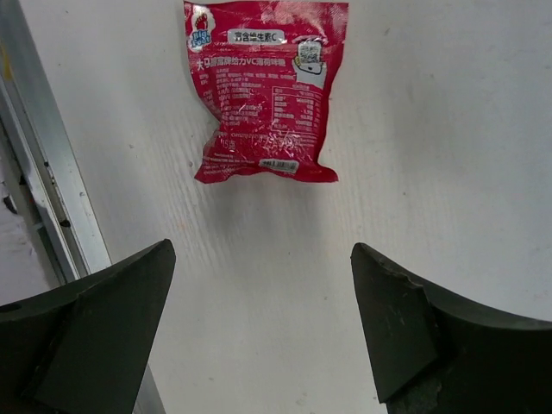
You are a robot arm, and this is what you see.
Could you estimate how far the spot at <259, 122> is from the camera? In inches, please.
Around 7.2 inches.
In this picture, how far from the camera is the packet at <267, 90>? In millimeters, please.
Somewhere near 182 millimeters.
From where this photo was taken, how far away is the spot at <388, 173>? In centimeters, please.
About 21.0 centimeters from the camera.
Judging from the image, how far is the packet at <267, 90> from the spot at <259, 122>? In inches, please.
Estimated: 0.7 inches.
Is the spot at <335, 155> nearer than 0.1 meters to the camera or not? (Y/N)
N
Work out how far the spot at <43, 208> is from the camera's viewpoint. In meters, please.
Its depth is about 0.217 meters.
